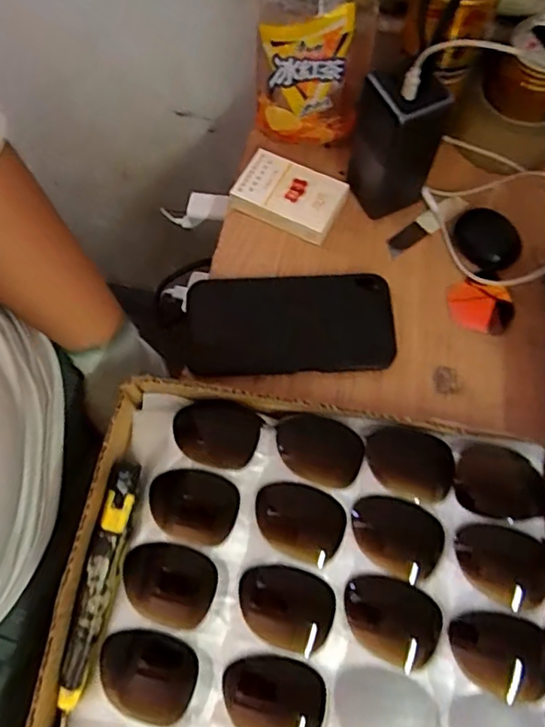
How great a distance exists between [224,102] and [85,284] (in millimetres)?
333

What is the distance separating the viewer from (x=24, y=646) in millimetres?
425

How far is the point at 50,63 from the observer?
70.3 centimetres

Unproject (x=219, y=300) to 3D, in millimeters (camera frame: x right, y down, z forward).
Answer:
(-53, -65, 596)

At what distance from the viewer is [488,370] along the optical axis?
473mm

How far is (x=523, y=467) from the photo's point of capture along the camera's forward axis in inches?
16.13

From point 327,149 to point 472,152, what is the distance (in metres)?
0.134

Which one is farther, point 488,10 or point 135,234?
point 135,234

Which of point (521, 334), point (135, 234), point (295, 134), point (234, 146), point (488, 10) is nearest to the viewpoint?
point (488, 10)

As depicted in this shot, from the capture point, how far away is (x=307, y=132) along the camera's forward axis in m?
0.533

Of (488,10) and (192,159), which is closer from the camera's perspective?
(488,10)

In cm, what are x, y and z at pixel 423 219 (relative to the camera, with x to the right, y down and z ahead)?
(13.7, -13.1, 52.4)

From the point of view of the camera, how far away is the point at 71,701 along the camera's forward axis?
0.368m

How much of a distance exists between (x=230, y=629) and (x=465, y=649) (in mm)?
157

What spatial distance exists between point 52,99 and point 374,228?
1.604 feet

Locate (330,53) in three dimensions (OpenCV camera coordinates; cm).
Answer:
(4.5, -24.3, 44.5)

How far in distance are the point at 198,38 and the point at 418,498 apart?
1.676ft

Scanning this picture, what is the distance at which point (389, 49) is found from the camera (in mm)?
533

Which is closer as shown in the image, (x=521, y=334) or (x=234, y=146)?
(x=521, y=334)

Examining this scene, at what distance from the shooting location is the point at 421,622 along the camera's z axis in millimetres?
407

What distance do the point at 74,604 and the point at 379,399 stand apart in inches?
10.08

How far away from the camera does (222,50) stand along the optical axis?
60.4cm

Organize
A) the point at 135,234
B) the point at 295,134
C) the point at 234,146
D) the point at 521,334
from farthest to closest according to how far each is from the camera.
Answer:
the point at 135,234
the point at 234,146
the point at 295,134
the point at 521,334
